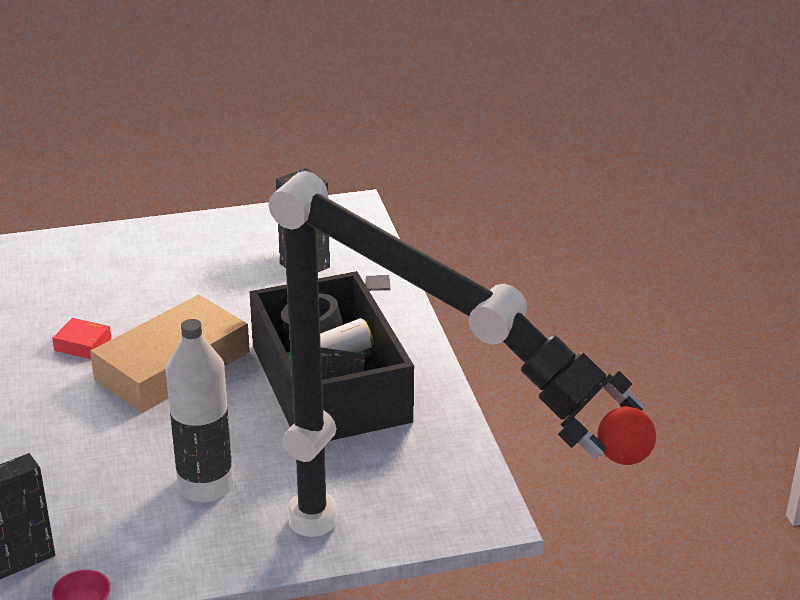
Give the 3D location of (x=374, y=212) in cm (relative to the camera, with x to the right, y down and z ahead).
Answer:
(-5.3, -18.1, 305.6)

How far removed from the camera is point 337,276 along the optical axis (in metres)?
2.637

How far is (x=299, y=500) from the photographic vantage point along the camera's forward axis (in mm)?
2244

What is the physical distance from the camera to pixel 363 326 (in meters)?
2.492

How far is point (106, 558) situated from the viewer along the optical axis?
221.5 cm

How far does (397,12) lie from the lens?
19.316 feet

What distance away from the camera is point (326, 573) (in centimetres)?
219.2

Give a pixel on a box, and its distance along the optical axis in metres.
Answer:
[153, 345], 2.557 metres

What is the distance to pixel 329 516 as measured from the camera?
7.371 ft

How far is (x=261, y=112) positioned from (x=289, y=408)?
2.853 m

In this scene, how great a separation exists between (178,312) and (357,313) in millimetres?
320

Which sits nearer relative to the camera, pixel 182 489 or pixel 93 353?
pixel 182 489

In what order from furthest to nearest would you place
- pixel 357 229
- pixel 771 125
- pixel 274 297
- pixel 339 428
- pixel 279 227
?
pixel 771 125 > pixel 279 227 > pixel 274 297 > pixel 339 428 > pixel 357 229

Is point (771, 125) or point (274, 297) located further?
point (771, 125)

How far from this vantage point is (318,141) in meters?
4.985

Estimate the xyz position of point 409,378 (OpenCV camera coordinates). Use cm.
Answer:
(1.6, 12.9, 243.1)

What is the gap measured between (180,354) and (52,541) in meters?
0.340

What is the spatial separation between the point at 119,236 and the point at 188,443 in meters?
0.834
